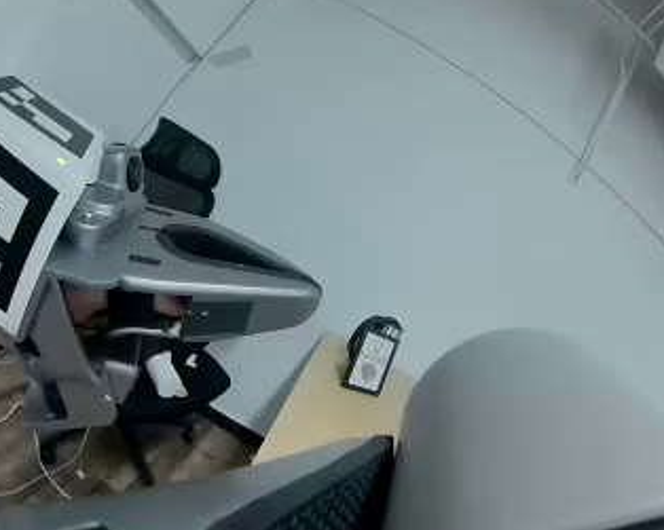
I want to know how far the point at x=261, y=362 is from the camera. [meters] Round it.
1.5 m
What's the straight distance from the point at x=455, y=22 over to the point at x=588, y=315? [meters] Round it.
1.7 m
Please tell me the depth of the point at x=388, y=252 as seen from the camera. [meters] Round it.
1.4 m
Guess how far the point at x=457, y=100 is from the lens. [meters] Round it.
1.4 m
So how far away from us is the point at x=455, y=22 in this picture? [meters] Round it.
1.4 m
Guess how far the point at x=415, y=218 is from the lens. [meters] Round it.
1.4 m
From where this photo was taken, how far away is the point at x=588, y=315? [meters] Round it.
1.3 m
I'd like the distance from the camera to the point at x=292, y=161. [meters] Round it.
1.5 m
